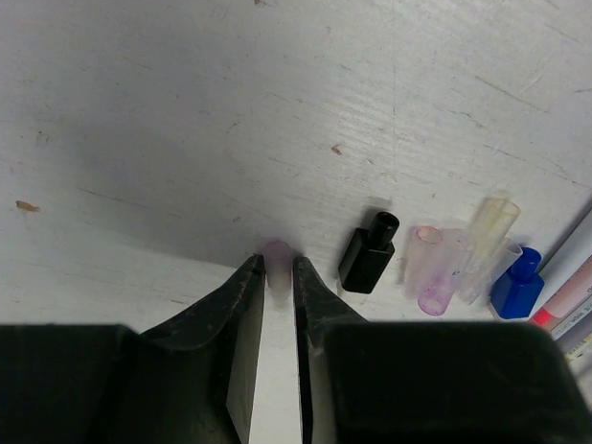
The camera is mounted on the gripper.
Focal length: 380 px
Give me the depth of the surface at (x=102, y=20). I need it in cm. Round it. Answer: 9 centimeters
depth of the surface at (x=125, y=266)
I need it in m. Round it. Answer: 0.15 meters
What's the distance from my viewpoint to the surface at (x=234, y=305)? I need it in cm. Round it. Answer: 9 centimeters
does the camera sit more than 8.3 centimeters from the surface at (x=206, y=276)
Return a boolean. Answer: True
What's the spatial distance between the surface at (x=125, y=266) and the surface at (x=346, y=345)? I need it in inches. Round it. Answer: 5 inches
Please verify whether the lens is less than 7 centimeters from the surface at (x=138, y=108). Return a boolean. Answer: False
